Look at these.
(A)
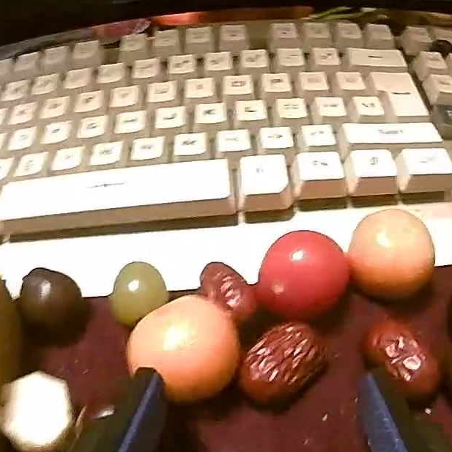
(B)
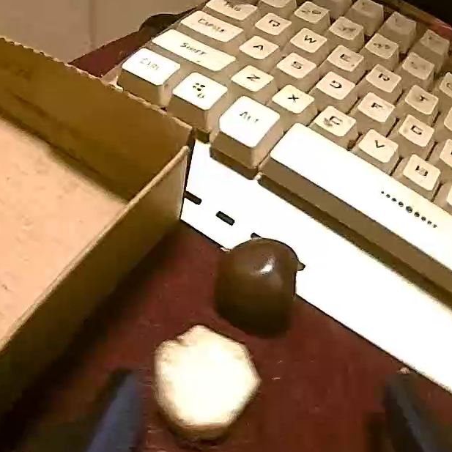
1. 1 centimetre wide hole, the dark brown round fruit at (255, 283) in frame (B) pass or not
nope
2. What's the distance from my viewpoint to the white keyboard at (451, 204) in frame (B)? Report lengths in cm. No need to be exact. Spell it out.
fifteen centimetres
